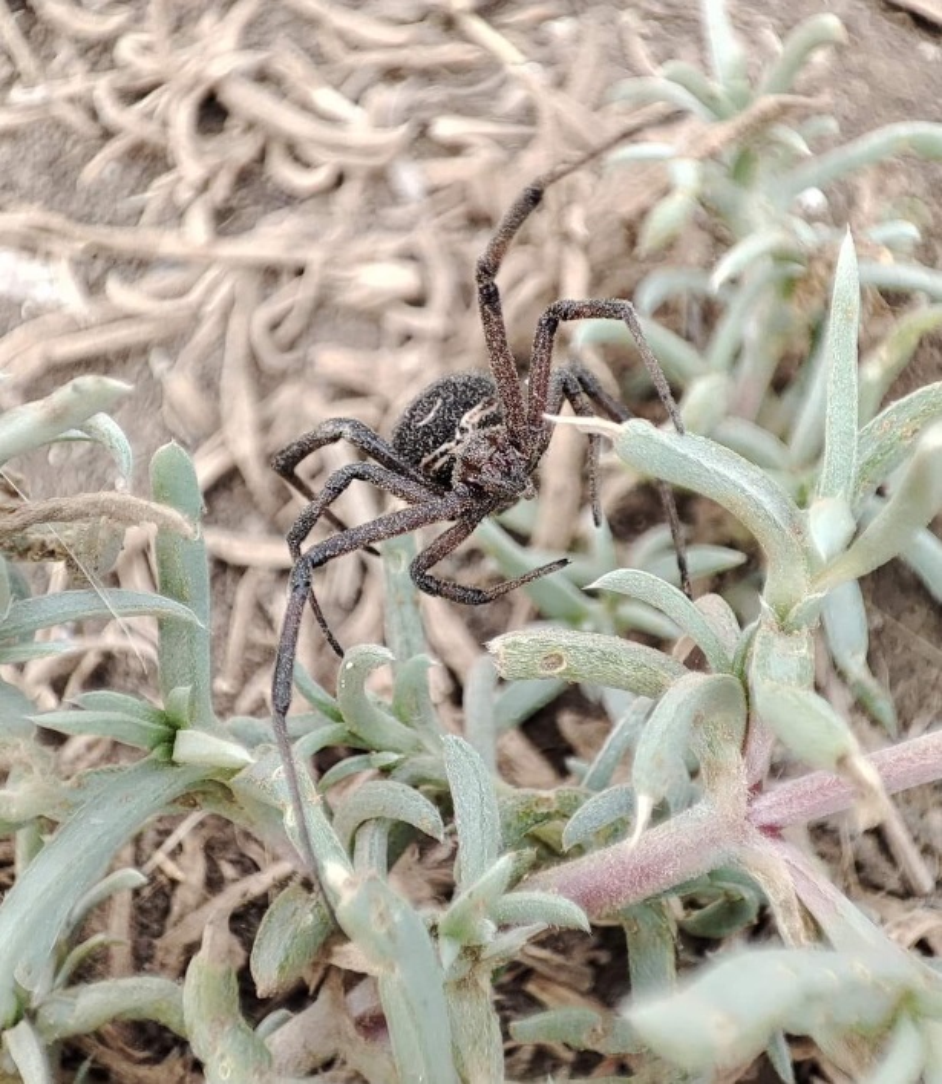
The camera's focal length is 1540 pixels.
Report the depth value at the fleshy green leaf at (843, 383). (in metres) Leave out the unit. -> 0.117
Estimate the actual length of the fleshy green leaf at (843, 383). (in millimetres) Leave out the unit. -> 20
